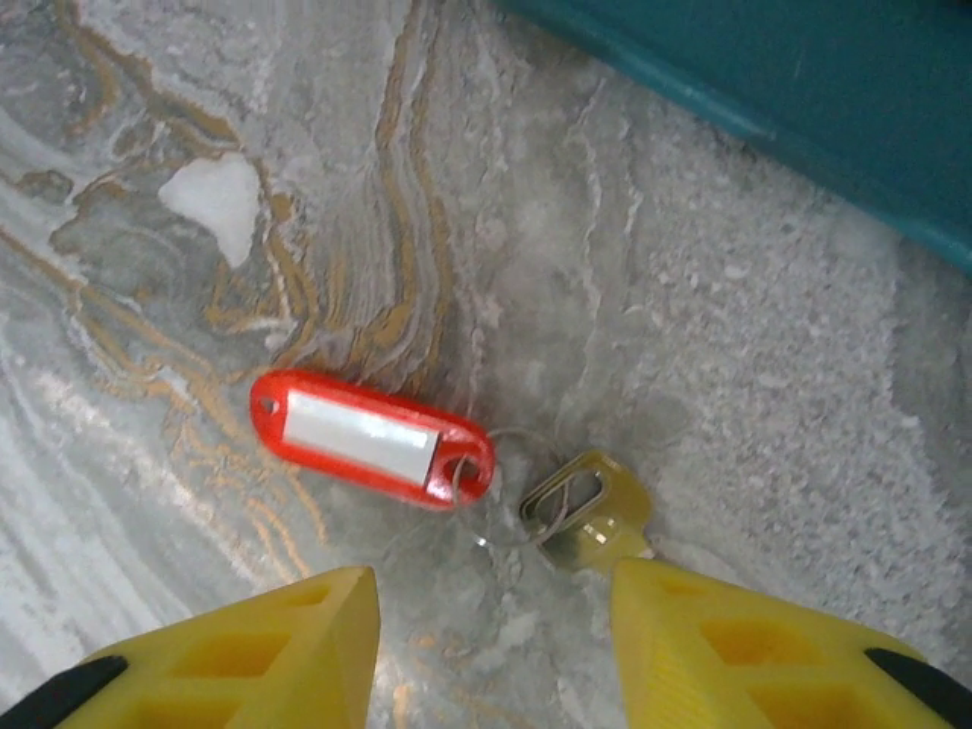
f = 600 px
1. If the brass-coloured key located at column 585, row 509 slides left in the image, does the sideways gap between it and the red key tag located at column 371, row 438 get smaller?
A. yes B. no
A. yes
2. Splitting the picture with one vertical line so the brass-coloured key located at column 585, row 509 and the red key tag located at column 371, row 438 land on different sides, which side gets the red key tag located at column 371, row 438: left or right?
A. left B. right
A. left
